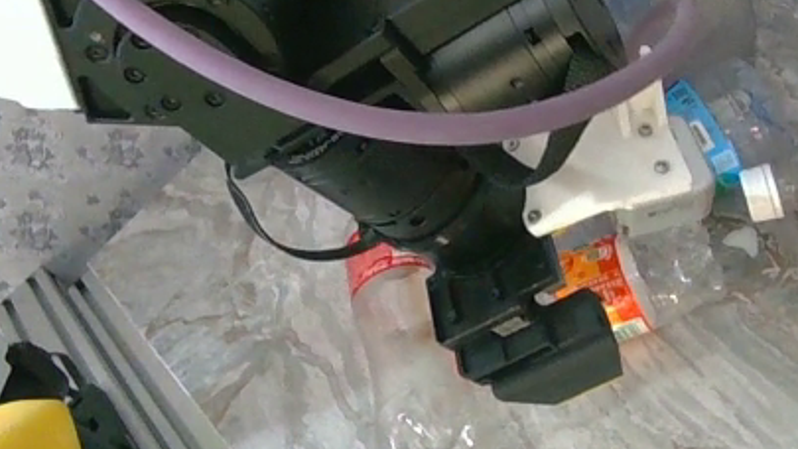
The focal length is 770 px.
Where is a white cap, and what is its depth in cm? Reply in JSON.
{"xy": [759, 188], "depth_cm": 41.3}
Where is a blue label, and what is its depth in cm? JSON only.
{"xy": [730, 164], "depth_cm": 42.8}
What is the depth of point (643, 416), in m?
0.405
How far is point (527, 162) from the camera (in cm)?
29.0
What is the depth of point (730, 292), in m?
0.431
